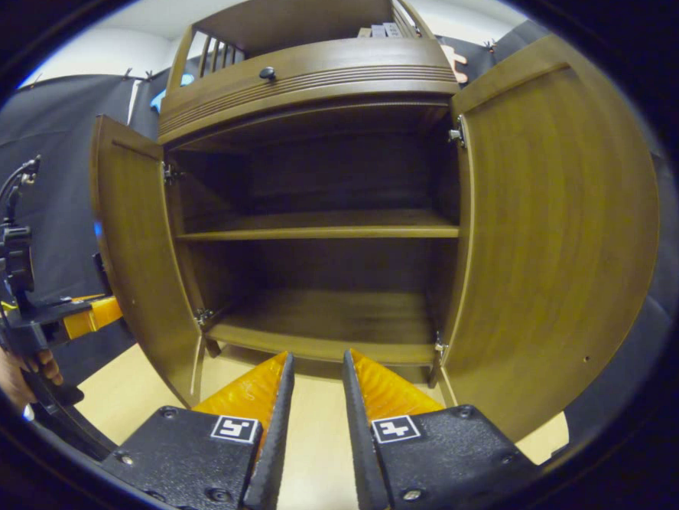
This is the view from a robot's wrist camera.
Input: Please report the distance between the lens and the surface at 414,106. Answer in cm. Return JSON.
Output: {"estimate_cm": 28.3}
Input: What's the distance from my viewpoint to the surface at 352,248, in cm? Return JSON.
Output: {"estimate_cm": 69.4}
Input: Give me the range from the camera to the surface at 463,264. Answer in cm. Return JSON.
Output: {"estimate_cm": 31.2}
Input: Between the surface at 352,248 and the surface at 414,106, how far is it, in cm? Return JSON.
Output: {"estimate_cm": 47.3}
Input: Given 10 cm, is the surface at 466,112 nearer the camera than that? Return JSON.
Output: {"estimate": false}
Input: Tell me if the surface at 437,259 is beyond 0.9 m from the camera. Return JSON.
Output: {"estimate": false}
